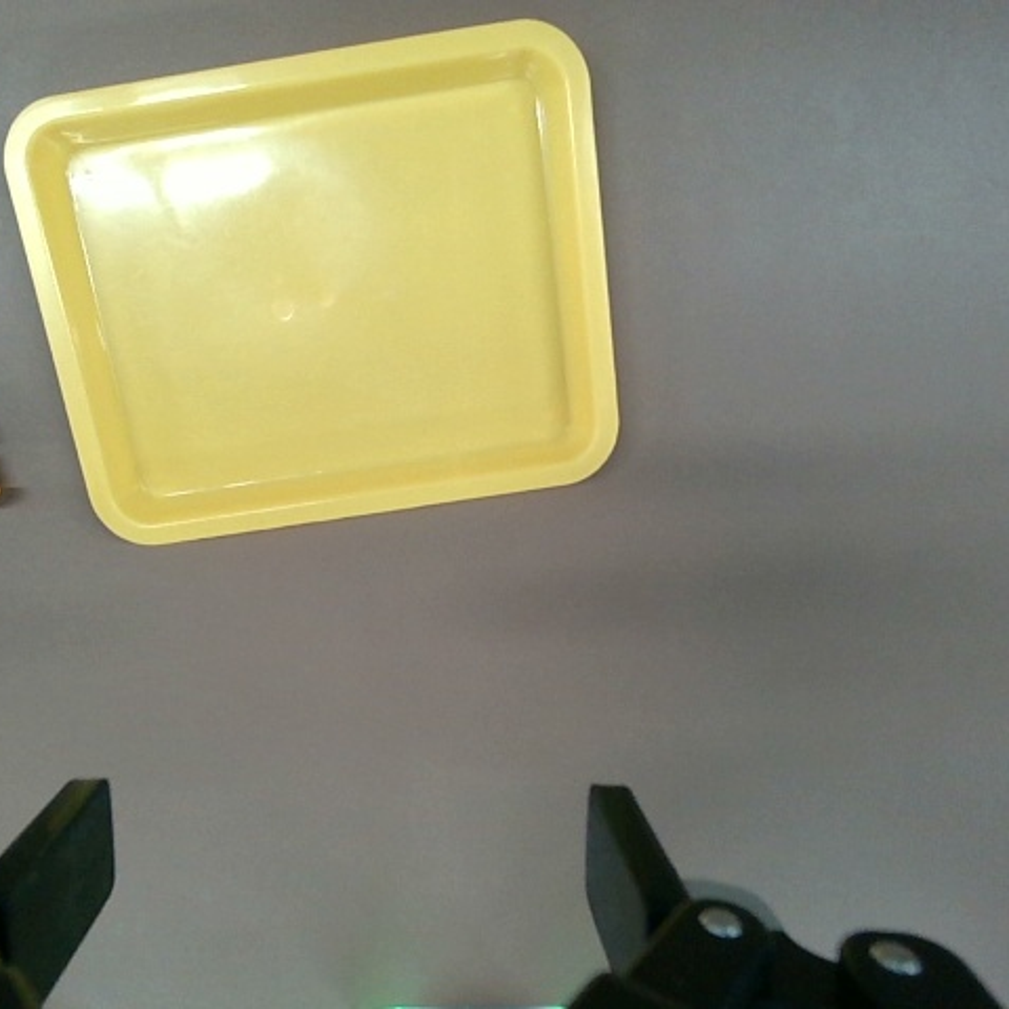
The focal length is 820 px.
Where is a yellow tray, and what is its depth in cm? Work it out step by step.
Position in the image: (324, 284)
Opposite edges: (45, 327), (604, 243)
Size in the image = sqrt((604 - 45)**2 + (327 - 243)**2) = 565 px
True size ~ 33.4 cm
Depth = focal length * true size / size in the image = 820 * 33.4 / 565 = 48.5 cm
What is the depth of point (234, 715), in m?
0.580
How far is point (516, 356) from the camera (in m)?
0.514
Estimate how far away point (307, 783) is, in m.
0.594
